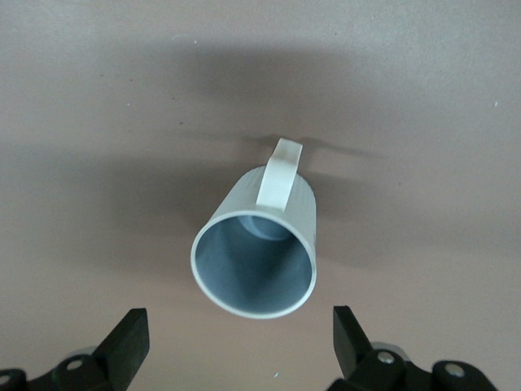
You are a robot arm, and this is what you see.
Question: What forward advance puts the fingertips level with the cup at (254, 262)?
Answer: 4.3 in

Question: Which way is the cup from the fingertips, left or right, and how far?
Answer: Right: 0.2 in

